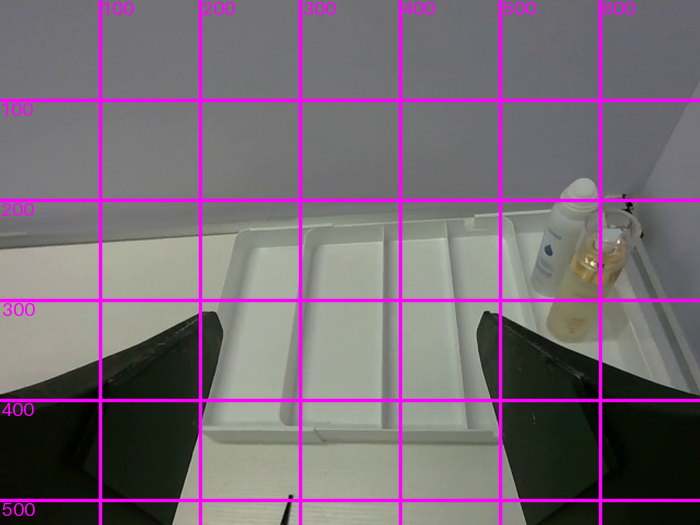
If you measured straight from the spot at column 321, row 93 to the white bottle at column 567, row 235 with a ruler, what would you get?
Approx. 30.3 centimetres
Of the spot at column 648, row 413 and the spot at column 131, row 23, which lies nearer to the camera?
The spot at column 648, row 413
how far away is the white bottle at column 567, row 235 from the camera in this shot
Approx. 41.9 centimetres
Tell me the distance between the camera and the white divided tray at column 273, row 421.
Approx. 45.8 centimetres
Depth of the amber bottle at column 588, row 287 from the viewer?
Approx. 38.2 centimetres
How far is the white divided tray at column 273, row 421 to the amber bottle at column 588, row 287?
Approx. 33.8 centimetres
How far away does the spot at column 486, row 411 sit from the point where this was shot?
Approx. 43.1 centimetres
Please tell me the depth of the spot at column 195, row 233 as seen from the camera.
Approx. 66.1 centimetres
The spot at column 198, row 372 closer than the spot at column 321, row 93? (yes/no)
Yes
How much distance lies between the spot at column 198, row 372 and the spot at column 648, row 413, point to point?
Approx. 11.2 centimetres
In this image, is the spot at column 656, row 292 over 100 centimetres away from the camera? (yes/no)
No
